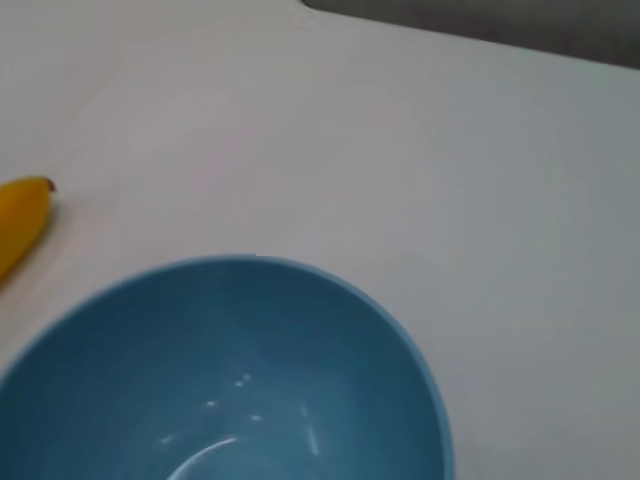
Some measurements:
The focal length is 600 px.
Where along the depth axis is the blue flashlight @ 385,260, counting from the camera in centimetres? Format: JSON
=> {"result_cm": null}
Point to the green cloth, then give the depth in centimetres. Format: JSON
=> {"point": null, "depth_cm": null}
